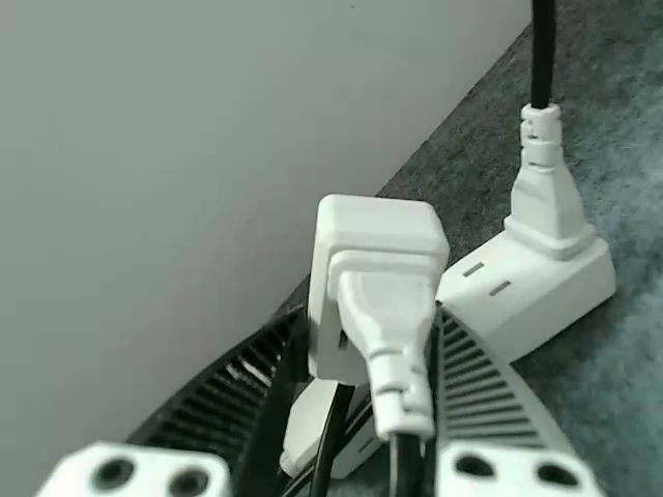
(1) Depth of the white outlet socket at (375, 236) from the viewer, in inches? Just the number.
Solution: 4.4
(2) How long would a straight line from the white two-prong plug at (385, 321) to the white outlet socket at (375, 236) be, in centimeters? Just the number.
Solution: 2.1
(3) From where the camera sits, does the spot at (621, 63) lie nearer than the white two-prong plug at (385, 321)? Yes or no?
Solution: no
